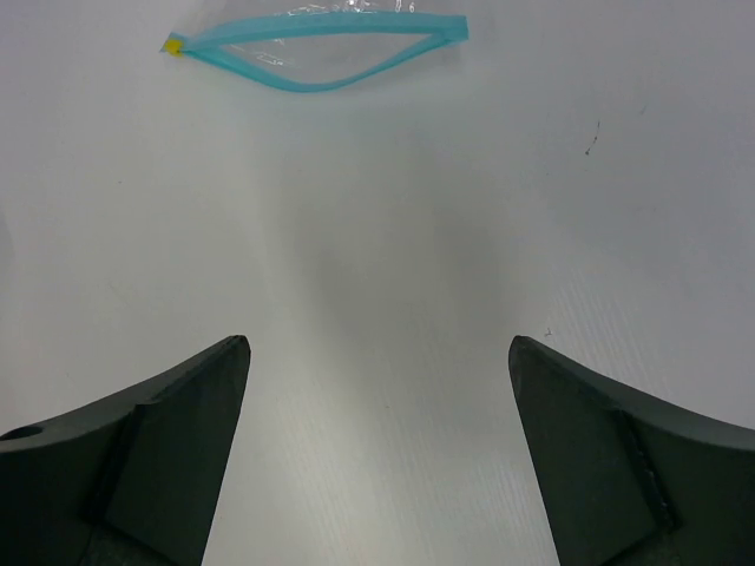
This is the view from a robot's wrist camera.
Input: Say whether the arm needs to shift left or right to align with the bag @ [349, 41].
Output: Easy: left.
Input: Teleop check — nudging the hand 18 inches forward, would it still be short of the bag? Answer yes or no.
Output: No
